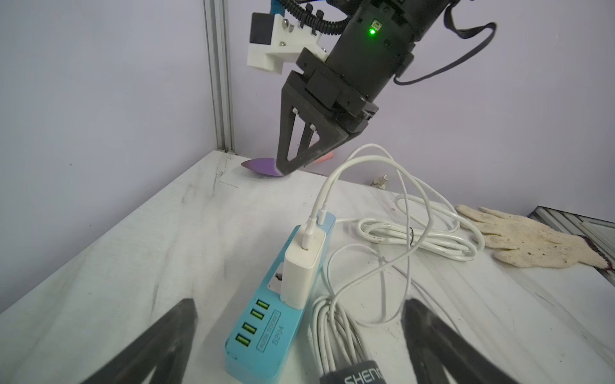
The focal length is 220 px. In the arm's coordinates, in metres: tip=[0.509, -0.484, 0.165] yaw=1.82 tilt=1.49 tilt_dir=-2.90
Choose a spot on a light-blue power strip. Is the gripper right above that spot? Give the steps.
Light-blue power strip: pixel (263, 333)
Where the gripper would land: below the picture
Offset right in the picture: about -0.026 m
Offset up in the picture: about 0.046 m
Picture right, in the arm's axes = (cos(yaw), sin(yaw)) = (cos(1.82), sin(1.82)) = (-0.247, 0.969)
Picture up, in the arm's axes = (-sin(yaw), cos(yaw)) = (-0.969, -0.247)
Move = offset right * picture right + offset up * picture up = -0.026 * (-0.247, 0.969) + 0.046 * (-0.969, -0.247) = (-0.038, -0.037) m
New position = tip + move = (0.509, -0.484) + (-0.038, -0.037) = (0.471, -0.521) m
Distance to move = sqrt((-0.038)^2 + (-0.037)^2) = 0.053 m
Lined up (within 0.02 m)? 0.053 >= 0.02, so no
